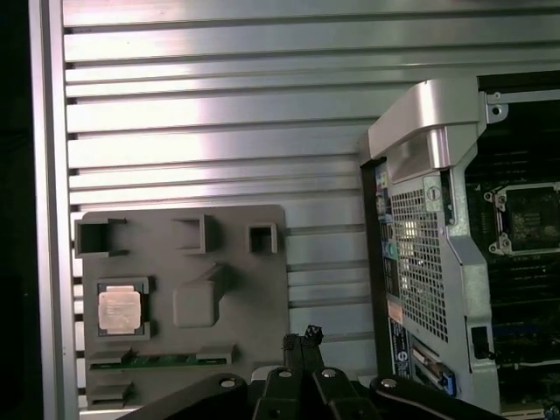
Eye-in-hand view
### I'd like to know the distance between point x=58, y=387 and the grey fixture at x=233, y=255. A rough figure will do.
Around 24 centimetres.

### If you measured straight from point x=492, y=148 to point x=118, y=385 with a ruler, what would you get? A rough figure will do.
Around 47 centimetres.

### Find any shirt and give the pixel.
Shirt not found.

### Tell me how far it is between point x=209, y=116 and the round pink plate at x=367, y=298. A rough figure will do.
Not in frame.

